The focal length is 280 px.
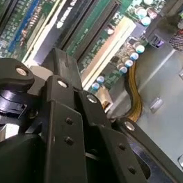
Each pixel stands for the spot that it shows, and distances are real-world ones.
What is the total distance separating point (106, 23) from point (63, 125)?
179 millimetres

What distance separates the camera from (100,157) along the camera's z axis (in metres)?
0.10

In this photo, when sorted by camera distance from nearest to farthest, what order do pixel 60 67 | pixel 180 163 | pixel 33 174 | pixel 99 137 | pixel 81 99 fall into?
pixel 33 174 → pixel 99 137 → pixel 81 99 → pixel 60 67 → pixel 180 163

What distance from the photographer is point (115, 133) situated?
0.339ft

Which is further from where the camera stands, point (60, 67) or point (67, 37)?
point (67, 37)

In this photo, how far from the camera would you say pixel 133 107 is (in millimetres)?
255

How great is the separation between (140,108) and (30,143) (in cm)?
18.2

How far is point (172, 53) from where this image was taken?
257mm

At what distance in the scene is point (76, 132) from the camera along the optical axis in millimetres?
89

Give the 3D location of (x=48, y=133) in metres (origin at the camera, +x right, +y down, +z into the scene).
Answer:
(-0.013, 0.012, 0.081)

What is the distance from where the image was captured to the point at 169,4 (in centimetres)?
25.2

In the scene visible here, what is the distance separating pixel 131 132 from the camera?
0.395 ft

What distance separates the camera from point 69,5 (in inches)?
6.48

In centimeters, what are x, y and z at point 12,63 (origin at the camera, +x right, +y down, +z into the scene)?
(-3.4, -1.2, 11.5)

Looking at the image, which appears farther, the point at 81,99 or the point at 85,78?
the point at 85,78

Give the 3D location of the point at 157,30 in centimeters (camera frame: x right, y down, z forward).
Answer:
(4.9, -4.7, 21.5)

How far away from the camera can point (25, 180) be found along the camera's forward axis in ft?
0.23

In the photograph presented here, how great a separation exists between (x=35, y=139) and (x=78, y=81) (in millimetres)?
61

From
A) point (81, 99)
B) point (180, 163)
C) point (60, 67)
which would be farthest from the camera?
point (180, 163)

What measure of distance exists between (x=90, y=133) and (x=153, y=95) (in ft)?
0.53

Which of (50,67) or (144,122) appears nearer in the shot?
(50,67)

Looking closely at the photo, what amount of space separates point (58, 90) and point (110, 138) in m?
0.03

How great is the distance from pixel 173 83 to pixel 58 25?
0.12 meters
